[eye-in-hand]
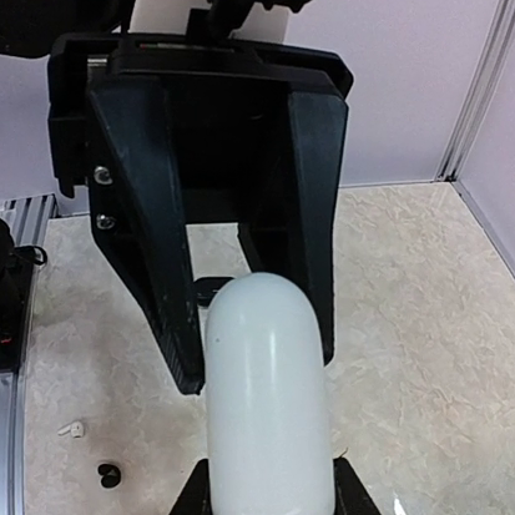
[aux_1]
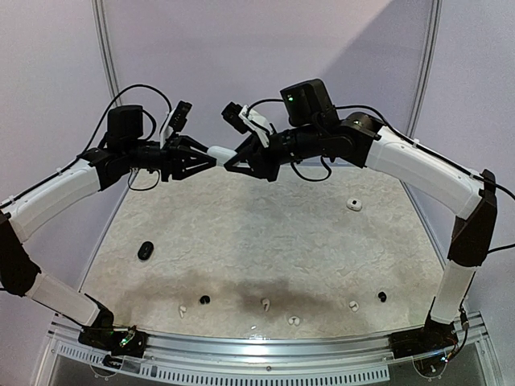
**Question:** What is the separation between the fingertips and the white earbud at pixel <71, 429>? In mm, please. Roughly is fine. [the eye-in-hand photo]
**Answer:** Distance from the fingertips to the white earbud at pixel <71, 429>: 398 mm.

